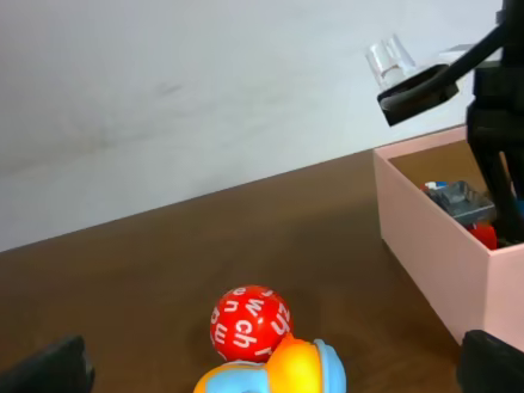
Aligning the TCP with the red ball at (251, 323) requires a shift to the left.
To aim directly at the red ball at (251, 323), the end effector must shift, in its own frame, down.
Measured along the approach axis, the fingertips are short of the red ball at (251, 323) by 14.2 centimeters.
